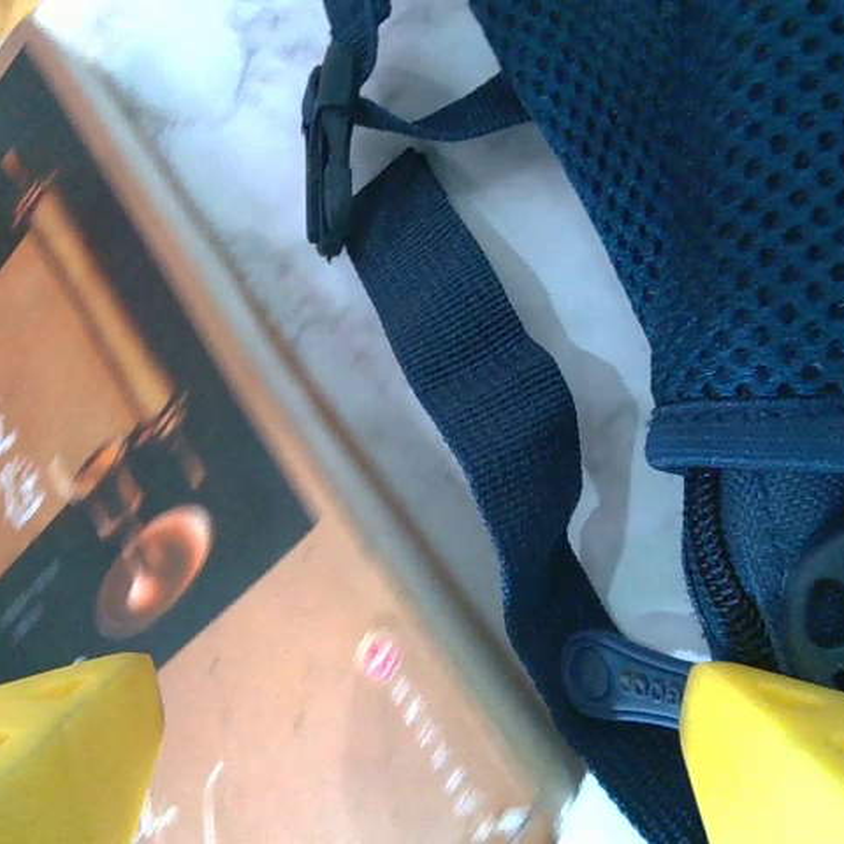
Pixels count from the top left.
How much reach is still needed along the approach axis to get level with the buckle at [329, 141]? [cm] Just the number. 7.9
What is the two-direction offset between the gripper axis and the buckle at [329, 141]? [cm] left 2.0 and up 6.6
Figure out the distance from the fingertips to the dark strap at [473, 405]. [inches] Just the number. 2.1
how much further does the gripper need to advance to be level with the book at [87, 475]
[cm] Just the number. 6.2
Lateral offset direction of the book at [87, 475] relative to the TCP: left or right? left
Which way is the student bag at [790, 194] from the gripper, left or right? right
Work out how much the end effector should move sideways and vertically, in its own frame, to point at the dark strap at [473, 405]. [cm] right 0.9 and up 2.2
